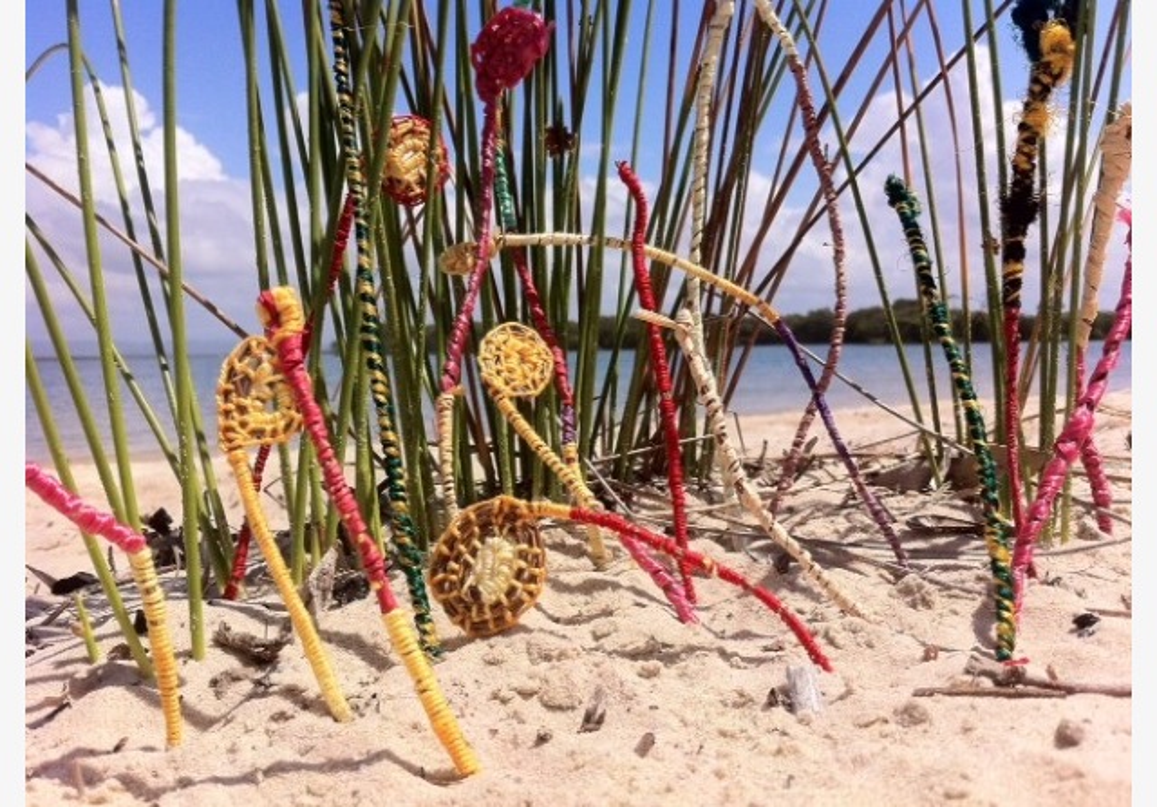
Operator: How far away does the woven disc located at (489, 567) sit from the point where this was shot? Answer in a sentence.
Robot: It's roughly 83.8 cm from the lens.
Operator: please estimate depth for the green wrapped stick located at (971, 418)
Tell me briefly.
Robot: 87.6 cm or so.
Operator: How far into the scene is the multicolored wrapped stick located at (1025, 207), counting from the camera? Tell me briefly.
Robot: Roughly 87.1 cm.
Operator: For the log: distance between the multicolored wrapped stick located at (1025, 207) and the woven disc located at (489, 567)? Tell me briefly.
Robot: ~37.4 cm
Operator: What distance separates point (234, 650) from the camera? Tell me briefly.
Robot: 89.6 cm or so.
Operator: In three-dimensional space, how far apart are the green wrapped stick located at (971, 418) and point (290, 330)? Tell me briefly.
Robot: About 39.8 cm, straight-line.
Operator: How far is point (290, 330) from where the picture was taken? Tell me briefly.
Robot: Somewhere near 74.9 cm.
